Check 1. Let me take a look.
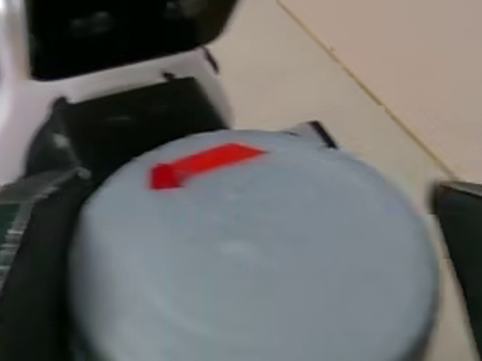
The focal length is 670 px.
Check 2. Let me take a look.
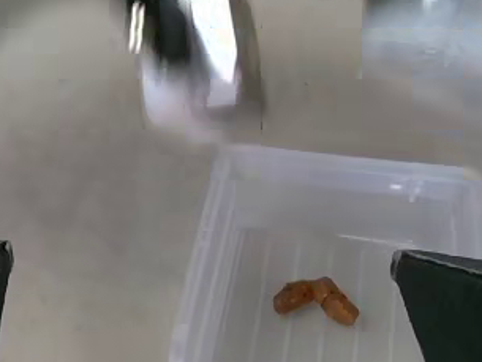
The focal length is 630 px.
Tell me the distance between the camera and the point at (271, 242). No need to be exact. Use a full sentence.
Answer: Along the camera's viewing axis, the point at (271, 242) is 11 inches out.
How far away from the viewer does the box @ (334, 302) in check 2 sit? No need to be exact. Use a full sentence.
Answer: The box @ (334, 302) in check 2 has a depth from the camera of 10 inches.
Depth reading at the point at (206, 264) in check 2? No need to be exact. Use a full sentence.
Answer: The estimated depth of the point at (206, 264) in check 2 from the camera is 10 inches.
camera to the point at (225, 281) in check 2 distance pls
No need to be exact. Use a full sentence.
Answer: The point at (225, 281) in check 2 is at a depth of 11 inches.
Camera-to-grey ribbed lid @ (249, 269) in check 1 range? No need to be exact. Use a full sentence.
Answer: The picture puts the grey ribbed lid @ (249, 269) in check 1 at a depth of 3 inches.
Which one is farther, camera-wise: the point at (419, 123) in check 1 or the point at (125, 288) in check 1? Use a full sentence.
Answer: Comparing the point at (125, 288) in check 1 and the point at (419, 123) in check 1, the more distant object is the point at (419, 123) in check 1.
